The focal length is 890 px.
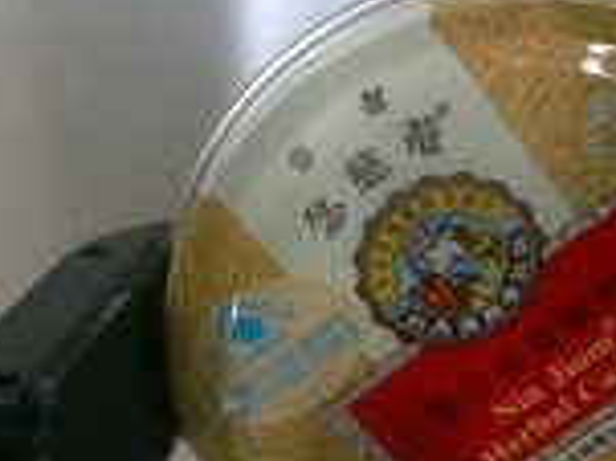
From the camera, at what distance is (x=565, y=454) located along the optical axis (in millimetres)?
87

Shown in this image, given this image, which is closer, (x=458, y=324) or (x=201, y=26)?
(x=458, y=324)

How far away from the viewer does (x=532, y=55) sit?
0.07m

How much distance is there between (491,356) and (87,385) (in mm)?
37

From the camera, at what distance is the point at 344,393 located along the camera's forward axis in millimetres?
87

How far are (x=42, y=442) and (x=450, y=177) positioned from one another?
4.0 centimetres

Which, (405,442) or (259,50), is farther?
(259,50)

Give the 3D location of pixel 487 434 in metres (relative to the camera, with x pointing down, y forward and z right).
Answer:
(0.020, 0.087, 0.018)

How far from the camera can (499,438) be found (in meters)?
0.09

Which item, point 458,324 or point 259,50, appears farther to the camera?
point 259,50

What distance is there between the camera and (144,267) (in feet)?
0.29

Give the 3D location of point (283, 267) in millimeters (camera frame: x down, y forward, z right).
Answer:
(3, 83, -2)

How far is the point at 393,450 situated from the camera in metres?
0.09

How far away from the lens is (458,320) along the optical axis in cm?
8.3

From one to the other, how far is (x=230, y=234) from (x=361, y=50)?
2.1 centimetres

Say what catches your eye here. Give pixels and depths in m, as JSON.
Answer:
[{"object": "round candy tin", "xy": [516, 283], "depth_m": 0.082}]

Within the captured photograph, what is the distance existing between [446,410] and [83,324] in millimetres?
35

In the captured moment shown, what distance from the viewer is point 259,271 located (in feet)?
0.27
